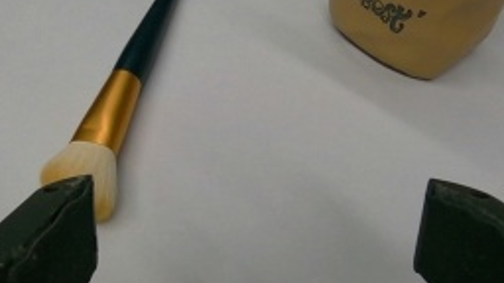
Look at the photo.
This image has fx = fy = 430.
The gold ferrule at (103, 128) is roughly 2 cm across.
